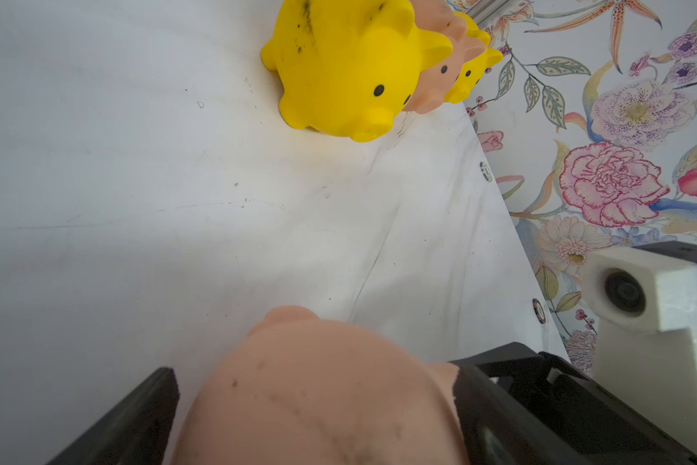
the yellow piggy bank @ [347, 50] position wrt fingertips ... 18 mm to the right / 95 mm up / 132 mm forward
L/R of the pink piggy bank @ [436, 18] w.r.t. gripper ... right
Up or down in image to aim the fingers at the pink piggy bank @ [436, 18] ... up
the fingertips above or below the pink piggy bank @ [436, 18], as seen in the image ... below
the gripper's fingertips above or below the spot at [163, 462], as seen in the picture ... above
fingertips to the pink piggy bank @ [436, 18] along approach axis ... 245 mm
